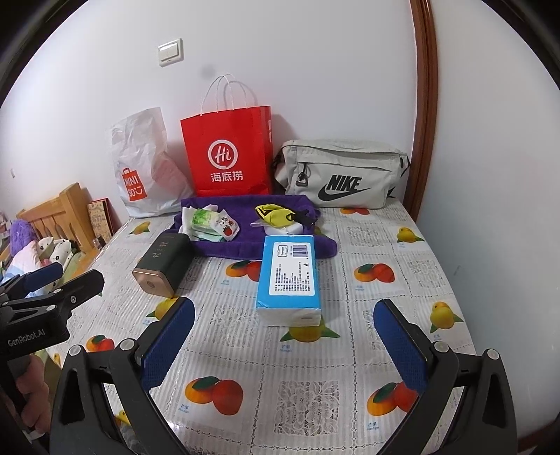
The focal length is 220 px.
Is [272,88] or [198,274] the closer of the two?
[198,274]

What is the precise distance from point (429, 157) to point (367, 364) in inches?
25.67

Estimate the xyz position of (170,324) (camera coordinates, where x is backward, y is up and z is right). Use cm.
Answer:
(-8.1, -3.9, -5.1)

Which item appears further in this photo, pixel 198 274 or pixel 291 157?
pixel 291 157

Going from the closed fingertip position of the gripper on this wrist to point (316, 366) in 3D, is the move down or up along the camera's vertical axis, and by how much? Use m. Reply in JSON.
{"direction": "down", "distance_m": 0.139}

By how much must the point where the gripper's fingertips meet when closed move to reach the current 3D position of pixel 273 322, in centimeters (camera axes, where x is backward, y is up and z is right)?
(-17.3, -8.9, -1.7)

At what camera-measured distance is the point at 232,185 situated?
1.916 ft

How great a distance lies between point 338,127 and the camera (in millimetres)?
589

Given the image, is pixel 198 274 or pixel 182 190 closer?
pixel 198 274

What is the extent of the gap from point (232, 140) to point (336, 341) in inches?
19.92

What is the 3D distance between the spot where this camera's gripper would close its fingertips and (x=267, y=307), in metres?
0.16

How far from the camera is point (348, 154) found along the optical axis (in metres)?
0.53

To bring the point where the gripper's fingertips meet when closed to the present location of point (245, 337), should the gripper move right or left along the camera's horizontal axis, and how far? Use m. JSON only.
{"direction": "left", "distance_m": 0.060}

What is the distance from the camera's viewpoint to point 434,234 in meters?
0.58

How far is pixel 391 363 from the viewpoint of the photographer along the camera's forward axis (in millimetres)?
242

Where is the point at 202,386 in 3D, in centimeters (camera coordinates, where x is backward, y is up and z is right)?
(-22.9, -20.5, -11.3)

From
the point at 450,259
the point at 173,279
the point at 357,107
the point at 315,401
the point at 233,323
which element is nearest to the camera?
the point at 315,401

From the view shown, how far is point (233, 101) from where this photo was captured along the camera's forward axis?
21.52 inches

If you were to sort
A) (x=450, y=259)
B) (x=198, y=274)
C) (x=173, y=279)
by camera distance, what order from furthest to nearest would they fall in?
(x=450, y=259) > (x=198, y=274) > (x=173, y=279)

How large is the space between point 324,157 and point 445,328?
47.8 centimetres

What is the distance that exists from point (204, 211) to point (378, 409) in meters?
0.52

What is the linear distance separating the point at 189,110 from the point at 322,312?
68.3cm

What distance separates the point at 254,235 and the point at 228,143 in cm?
25.3

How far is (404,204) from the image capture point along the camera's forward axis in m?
0.72

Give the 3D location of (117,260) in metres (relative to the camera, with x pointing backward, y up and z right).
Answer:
(-0.436, -0.059, -0.436)

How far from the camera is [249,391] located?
8.99 inches

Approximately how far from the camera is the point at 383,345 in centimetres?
26.7
